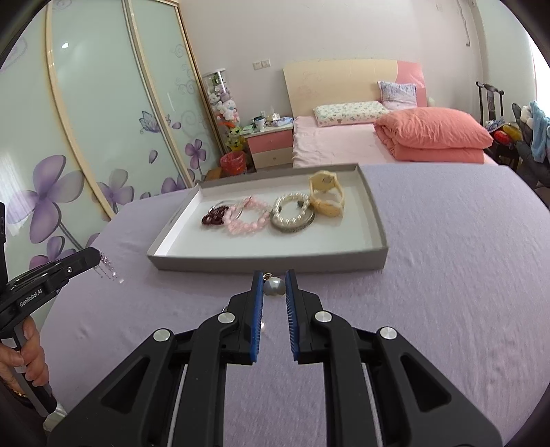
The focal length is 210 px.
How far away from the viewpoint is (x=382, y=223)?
22.2 cm

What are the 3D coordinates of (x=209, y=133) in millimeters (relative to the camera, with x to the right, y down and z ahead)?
(-693, -957, 2046)

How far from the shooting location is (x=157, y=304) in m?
0.24

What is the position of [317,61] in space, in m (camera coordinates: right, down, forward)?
(0.418, -1.567, 1.575)

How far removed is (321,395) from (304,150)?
4.413 feet

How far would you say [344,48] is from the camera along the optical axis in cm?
146.4

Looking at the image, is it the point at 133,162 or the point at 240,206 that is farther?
the point at 133,162

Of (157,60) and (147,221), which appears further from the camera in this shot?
(157,60)

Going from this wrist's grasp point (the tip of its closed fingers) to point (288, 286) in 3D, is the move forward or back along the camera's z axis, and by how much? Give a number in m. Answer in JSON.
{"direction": "back", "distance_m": 0.021}

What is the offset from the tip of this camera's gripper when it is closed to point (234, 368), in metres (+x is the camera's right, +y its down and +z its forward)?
(-0.039, 0.103, 0.038)

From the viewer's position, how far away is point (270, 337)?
188 millimetres

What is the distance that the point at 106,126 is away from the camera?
853 millimetres

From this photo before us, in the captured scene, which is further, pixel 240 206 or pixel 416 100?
pixel 416 100

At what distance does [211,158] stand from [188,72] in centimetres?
99.0

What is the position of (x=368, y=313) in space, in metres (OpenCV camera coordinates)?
(0.093, 0.089, 0.181)

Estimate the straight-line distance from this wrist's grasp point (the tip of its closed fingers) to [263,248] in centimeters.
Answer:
15.5

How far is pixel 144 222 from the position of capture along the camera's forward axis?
43.3 cm

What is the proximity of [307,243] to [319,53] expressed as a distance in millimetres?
2147

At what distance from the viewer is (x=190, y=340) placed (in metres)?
0.07

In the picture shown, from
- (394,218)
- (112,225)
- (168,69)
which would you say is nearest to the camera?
(394,218)

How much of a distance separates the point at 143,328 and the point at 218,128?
2357mm

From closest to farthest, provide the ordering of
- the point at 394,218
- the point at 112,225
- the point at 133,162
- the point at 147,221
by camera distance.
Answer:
the point at 394,218 → the point at 147,221 → the point at 112,225 → the point at 133,162

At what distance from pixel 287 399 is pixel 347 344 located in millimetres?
132

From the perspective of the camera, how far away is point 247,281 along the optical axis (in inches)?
9.76

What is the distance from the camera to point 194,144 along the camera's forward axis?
5.793ft

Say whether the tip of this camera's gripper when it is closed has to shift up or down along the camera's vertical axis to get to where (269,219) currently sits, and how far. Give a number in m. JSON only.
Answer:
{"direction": "up", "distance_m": 0.043}

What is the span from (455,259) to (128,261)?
526mm
